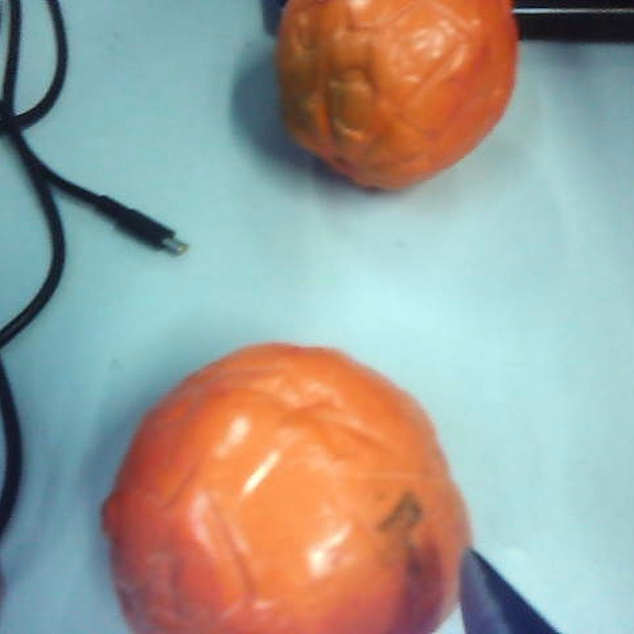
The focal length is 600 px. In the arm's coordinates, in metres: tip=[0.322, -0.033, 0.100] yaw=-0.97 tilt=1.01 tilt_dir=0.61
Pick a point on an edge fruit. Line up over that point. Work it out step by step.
Edge fruit: at (287, 495)
Spot straight below the gripper: (229, 563)
Offset right in the picture ≈ 0.010 m
Offset up in the picture ≈ 0.010 m
Picture right, in the arm's axes = (cos(yaw), sin(yaw)) = (cos(-0.97), sin(-0.97)) = (0.565, -0.825)
Picture up, in the arm's axes = (-sin(yaw), cos(yaw)) = (0.825, 0.565)
Move = offset right × picture right + offset up × picture up = 0.010 × (0.565, -0.825) + 0.010 × (0.825, 0.565) = (0.014, -0.003) m
New position = tip + move = (0.322, -0.033) + (0.014, -0.003) = (0.336, -0.036) m
Length of the move = √(0.014² + (-0.003)²) = 0.014 m
Lined up already (within 0.02 m)? 0.014 < 0.02, so yes
